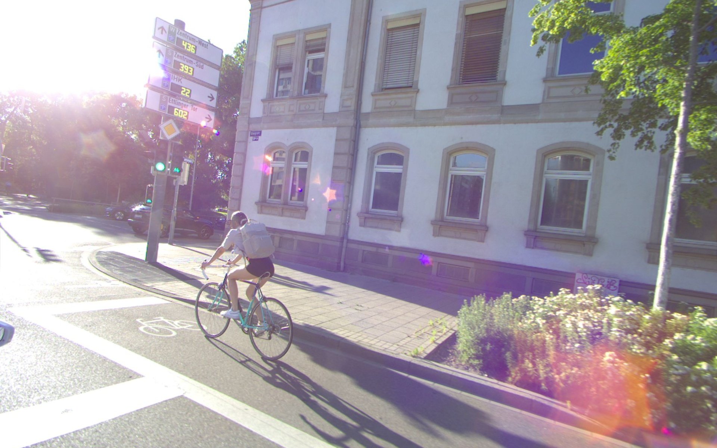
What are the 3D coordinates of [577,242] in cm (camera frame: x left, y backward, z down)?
(-503, -853, 18)

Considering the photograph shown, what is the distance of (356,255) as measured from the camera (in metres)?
11.4

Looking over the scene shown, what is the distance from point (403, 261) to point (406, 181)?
223cm

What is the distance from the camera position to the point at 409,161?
10735mm

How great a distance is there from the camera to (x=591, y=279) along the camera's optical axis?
8015mm

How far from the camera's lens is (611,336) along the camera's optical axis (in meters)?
3.86

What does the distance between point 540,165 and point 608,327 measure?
598 centimetres

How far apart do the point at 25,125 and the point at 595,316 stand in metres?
69.3

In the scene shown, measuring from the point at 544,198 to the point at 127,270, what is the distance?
33.0 ft

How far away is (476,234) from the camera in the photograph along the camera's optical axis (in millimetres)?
9682

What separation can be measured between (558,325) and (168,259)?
32.8 feet

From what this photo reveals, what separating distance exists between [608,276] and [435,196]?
445 centimetres

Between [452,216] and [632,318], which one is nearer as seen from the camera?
[632,318]

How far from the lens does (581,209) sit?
8.70 meters

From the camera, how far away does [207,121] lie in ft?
33.5

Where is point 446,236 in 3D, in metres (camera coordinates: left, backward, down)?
(-2.37, -10.10, 0.07)

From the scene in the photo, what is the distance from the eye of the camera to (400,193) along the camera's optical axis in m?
10.9

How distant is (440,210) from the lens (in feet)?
33.5

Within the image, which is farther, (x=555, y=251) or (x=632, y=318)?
(x=555, y=251)

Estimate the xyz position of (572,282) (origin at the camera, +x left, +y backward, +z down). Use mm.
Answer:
(-4905, -8516, 1088)

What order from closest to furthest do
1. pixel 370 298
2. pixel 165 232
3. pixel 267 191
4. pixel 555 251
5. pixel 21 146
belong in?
pixel 370 298 < pixel 555 251 < pixel 267 191 < pixel 165 232 < pixel 21 146

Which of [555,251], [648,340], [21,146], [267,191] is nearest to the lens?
[648,340]

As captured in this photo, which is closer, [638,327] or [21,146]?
[638,327]
